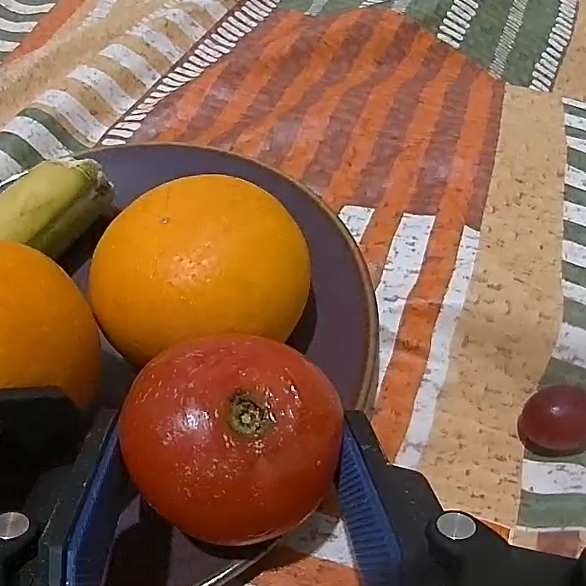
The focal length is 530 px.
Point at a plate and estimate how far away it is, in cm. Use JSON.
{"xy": [162, 570], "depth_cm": 11.6}
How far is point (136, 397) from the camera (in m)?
0.107
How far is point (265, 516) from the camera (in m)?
0.093
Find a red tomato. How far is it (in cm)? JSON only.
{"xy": [229, 427], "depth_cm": 9.5}
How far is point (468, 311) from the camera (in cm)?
16.0
